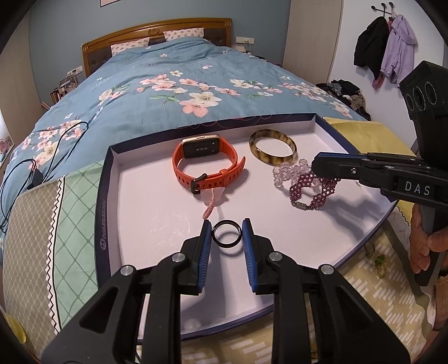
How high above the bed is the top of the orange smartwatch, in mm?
23 millimetres
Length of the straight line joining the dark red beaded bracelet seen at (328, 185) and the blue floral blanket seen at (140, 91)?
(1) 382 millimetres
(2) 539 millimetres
2
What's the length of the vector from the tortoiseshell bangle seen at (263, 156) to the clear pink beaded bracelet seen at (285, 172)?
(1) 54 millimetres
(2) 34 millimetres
2
